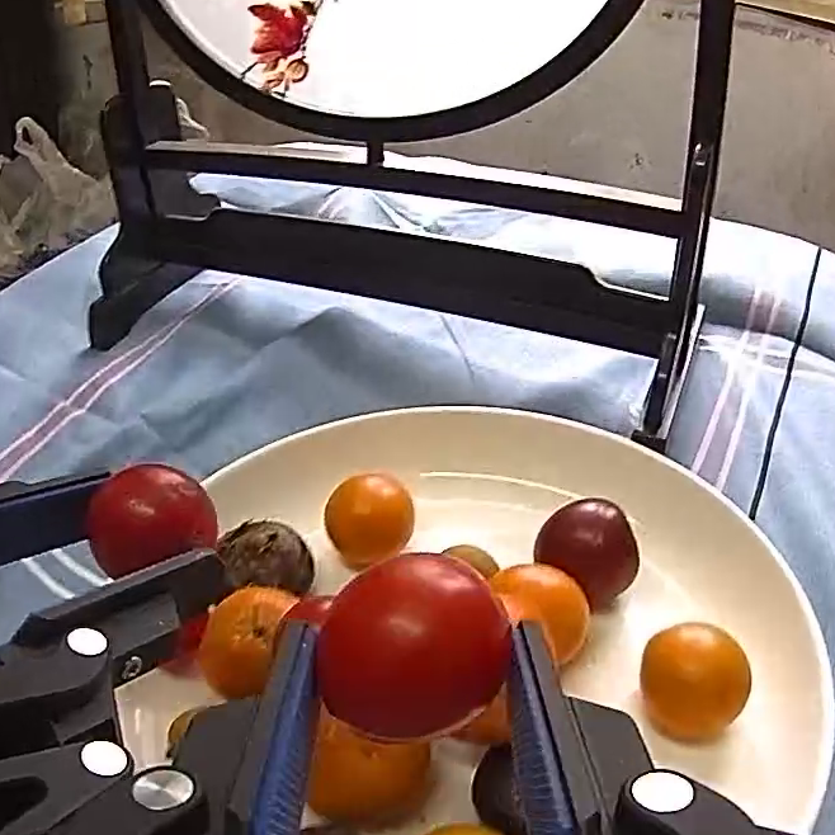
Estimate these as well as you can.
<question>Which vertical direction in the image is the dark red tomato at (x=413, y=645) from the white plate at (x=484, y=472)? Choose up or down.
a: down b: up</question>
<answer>a</answer>
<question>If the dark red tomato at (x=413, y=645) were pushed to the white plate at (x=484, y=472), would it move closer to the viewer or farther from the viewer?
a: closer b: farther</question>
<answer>b</answer>
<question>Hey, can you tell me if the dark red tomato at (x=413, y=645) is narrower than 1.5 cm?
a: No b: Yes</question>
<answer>a</answer>
